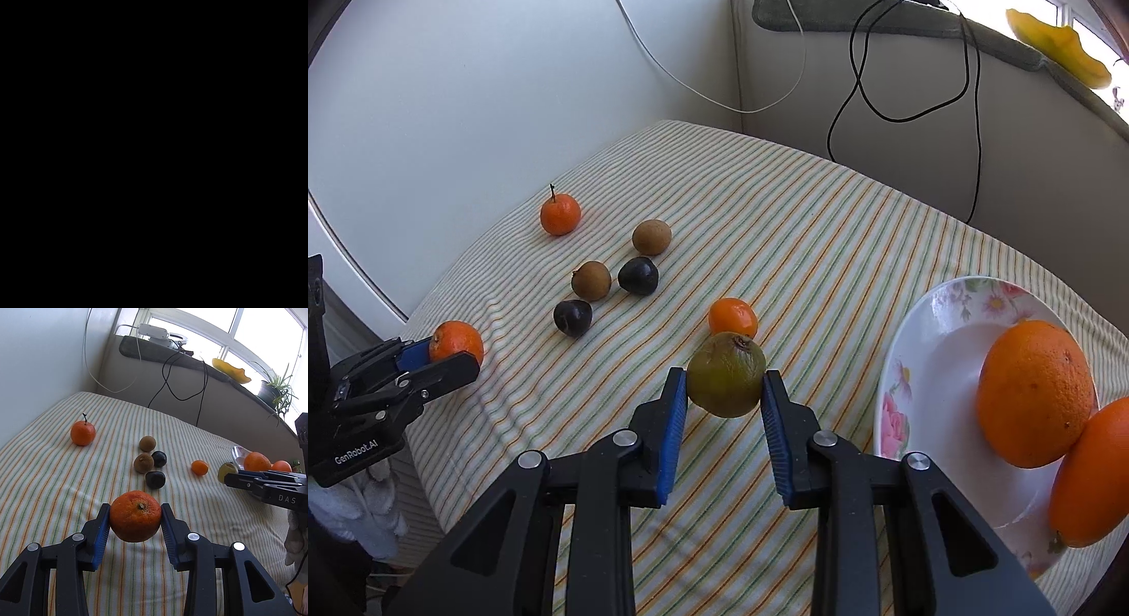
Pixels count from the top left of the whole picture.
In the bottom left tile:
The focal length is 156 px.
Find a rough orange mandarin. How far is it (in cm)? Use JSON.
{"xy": [135, 519], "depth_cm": 9.4}
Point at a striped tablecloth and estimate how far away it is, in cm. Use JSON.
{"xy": [37, 476], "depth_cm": 15.0}
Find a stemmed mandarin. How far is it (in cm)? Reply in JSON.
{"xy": [83, 433], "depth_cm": 20.0}
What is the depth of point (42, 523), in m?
0.116
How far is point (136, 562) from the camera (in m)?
0.117
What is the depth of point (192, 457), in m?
0.274
